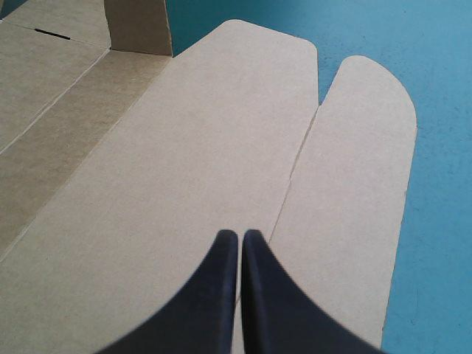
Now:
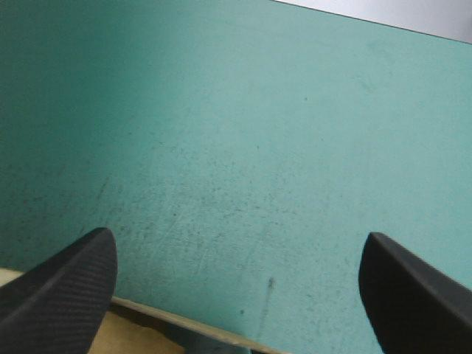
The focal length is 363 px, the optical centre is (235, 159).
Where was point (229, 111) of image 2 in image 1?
[338, 16]
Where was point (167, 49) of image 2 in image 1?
out of view
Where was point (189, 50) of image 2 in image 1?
out of view
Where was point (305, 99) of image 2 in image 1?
[406, 12]
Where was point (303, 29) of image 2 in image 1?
out of view
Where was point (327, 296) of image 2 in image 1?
[437, 129]
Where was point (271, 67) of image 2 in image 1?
out of view
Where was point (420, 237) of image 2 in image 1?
out of view
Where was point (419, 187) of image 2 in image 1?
out of view
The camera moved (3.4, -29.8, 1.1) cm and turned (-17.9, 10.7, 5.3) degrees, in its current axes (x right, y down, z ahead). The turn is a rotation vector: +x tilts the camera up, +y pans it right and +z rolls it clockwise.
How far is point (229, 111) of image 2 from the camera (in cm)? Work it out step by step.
In image 1: (338, 16)
Lens distortion: small
With the camera's turn undone = (338, 16) rotated by (17.9, -10.7, -5.3) degrees = (259, -138)
Disparity in y = -138 − 111 = -249 px
Pixels from centre = -138 − 159 = -297 px
Depth = (focal length × move down − pixels from centre × move ahead) / disparity = (363 × (-29.8) − (-297) × 1.1) / (-249) = (-10817.4 − (-326.7)) / (-249) = -10490.7 / (-249) = 42.1 cm
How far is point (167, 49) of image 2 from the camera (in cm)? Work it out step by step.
In image 1: out of view, so can't triangulate
Depth by eye ≈ 44.4 cm
